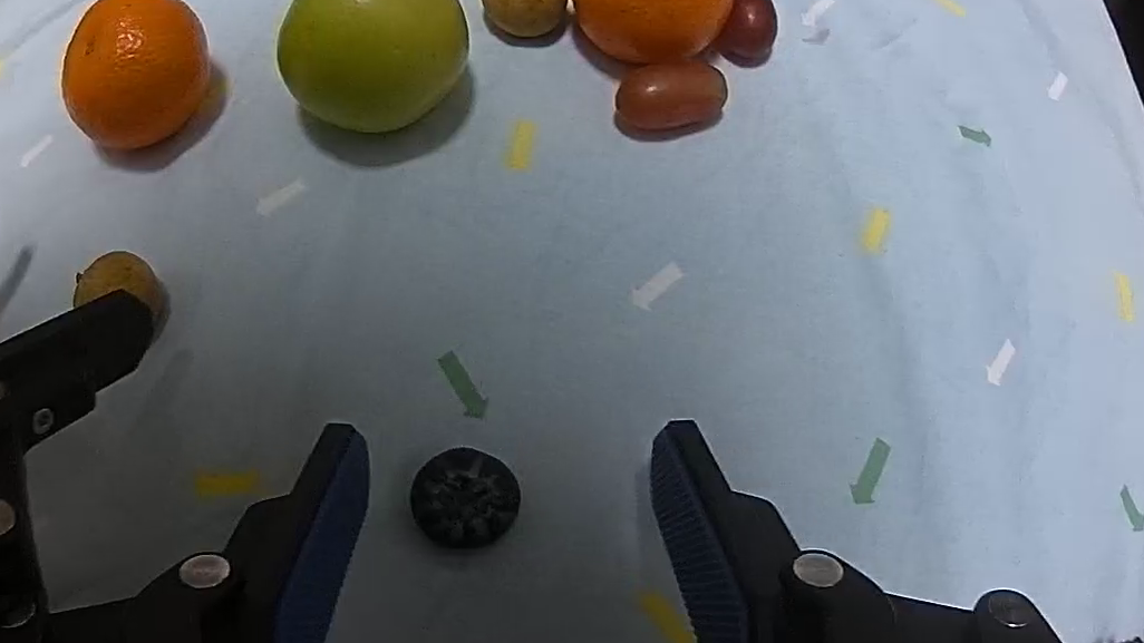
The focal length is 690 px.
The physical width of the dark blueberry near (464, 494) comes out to 2 centimetres.
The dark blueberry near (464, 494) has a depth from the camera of 13 centimetres.
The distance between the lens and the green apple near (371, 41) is 15 centimetres.
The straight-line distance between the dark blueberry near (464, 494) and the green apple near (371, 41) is 10 centimetres.
